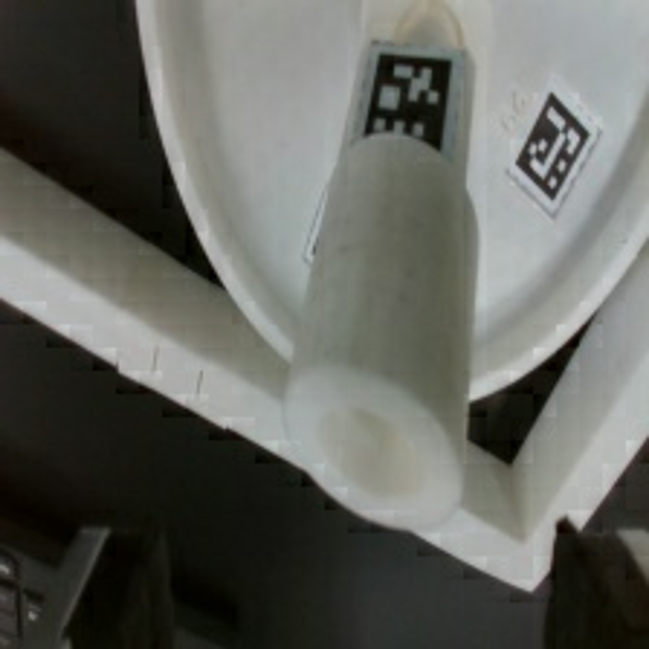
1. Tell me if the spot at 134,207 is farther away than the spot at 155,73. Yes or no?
yes
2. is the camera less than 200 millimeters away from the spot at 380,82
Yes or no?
yes
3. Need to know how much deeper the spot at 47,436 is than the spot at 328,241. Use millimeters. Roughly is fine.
156
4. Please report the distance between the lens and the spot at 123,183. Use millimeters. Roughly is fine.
208
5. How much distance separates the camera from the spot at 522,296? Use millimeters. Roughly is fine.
210
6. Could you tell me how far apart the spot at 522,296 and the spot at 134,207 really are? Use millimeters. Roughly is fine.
180
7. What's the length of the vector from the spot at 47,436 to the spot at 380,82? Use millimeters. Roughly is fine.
239
